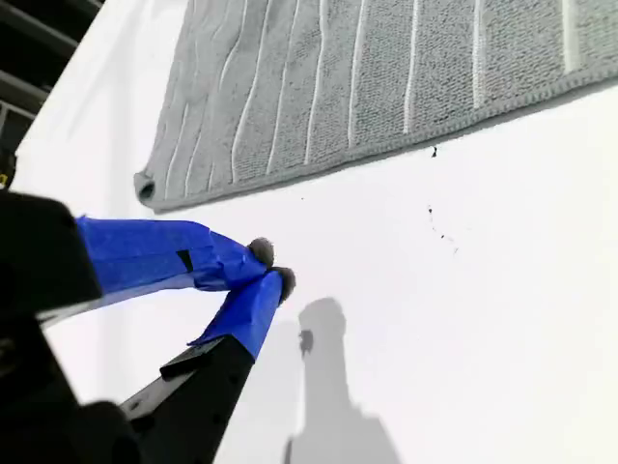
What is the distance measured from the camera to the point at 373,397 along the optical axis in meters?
0.123

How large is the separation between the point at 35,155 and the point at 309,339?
507 millimetres

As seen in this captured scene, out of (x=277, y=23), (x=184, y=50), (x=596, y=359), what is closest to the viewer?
(x=596, y=359)

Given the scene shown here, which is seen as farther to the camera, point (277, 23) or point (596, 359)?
point (277, 23)

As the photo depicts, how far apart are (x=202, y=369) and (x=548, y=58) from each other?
112 millimetres

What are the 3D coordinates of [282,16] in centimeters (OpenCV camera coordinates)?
(-1.4, -10.1, 20.6)

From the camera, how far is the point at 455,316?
11.3 cm

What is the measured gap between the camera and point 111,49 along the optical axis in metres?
0.405

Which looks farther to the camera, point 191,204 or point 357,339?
point 191,204

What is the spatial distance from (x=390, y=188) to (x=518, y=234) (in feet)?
0.137

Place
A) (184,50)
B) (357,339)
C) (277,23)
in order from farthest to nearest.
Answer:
(184,50) > (277,23) > (357,339)

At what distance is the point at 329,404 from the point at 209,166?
130 mm

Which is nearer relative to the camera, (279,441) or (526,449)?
(526,449)

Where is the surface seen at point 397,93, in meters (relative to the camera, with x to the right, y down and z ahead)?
(0.028, -0.045, 0.144)

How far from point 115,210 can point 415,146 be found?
0.751ft

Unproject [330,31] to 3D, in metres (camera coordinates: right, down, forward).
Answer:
(0.008, -0.081, 0.178)

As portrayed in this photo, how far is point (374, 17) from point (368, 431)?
140 millimetres

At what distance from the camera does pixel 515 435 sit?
0.098m

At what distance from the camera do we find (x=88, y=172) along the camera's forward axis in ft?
1.171

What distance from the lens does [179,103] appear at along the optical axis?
0.266m

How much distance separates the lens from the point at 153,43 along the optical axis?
1.077 ft

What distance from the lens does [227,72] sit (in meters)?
0.230

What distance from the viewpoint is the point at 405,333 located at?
0.121 m
